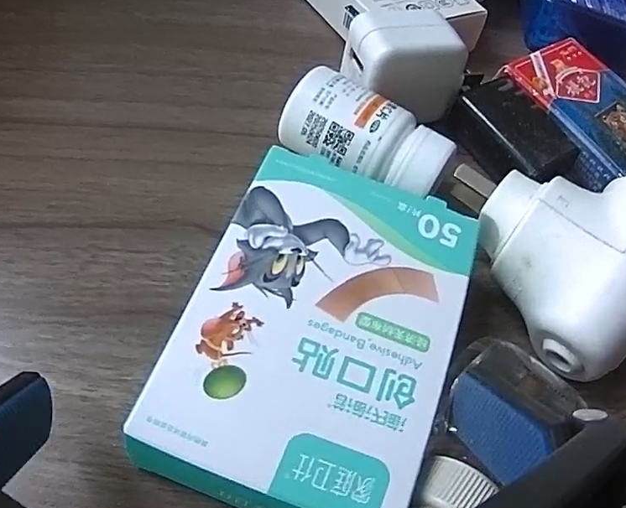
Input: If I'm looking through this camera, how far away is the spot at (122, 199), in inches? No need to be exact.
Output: Its depth is about 8 in.
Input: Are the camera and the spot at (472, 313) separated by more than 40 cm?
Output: no
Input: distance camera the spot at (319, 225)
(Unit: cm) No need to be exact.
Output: Looks like 18 cm.
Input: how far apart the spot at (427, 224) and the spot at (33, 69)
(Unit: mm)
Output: 176 mm
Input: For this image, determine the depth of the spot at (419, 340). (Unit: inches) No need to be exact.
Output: Its depth is about 6 in.
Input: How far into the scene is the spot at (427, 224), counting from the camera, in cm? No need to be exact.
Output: 19 cm.
